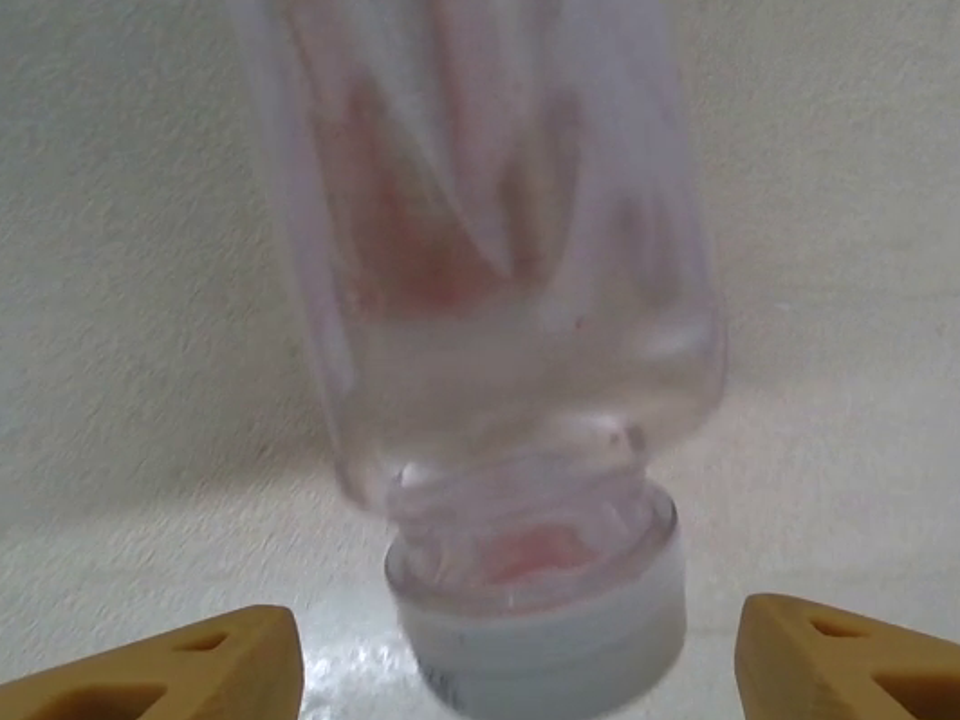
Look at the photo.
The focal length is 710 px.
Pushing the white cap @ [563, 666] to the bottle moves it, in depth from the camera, farther
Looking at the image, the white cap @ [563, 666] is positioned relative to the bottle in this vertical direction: down.
